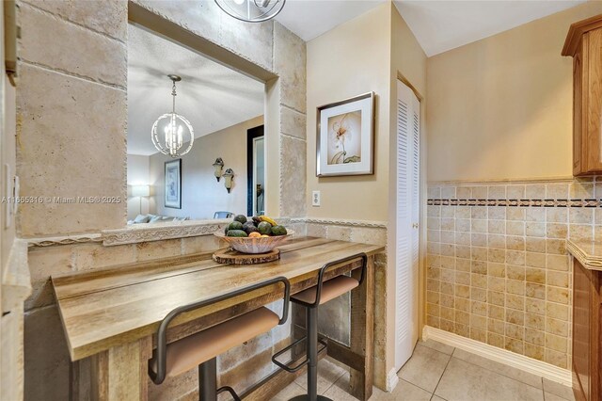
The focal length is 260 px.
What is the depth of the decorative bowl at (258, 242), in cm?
124.5
